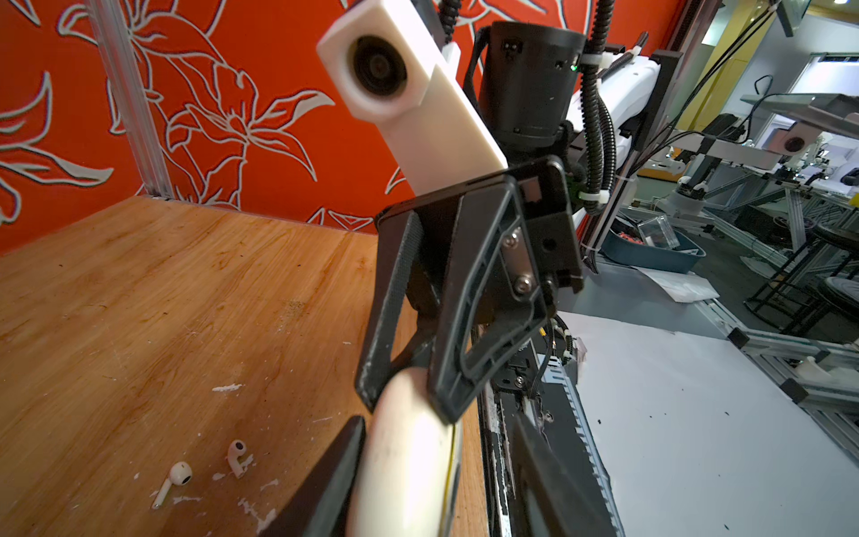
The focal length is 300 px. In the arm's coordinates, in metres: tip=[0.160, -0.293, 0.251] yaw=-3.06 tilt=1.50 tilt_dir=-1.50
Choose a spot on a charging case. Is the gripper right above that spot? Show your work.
Charging case: at (403, 455)
Where the gripper would land: (435, 430)
Offset right in the image ≈ -0.009 m
Offset up in the image ≈ -0.012 m
Image right, in the arm's axes = (cos(yaw), sin(yaw)) = (cos(-3.06), sin(-3.06)) = (-0.997, -0.082)
Image up, in the arm's axes = (-sin(yaw), cos(yaw)) = (0.082, -0.997)
Move = offset right × image right + offset up × image up = -0.009 × (-0.997, -0.082) + (-0.012) × (0.082, -0.997) = (0.008, 0.013) m
Goal = tip + move = (0.160, -0.293) + (0.008, 0.013) = (0.168, -0.280) m
Distance to move = √(0.008² + 0.013²) = 0.015 m
Lined up (within 0.02 m)? 0.015 < 0.02, so yes
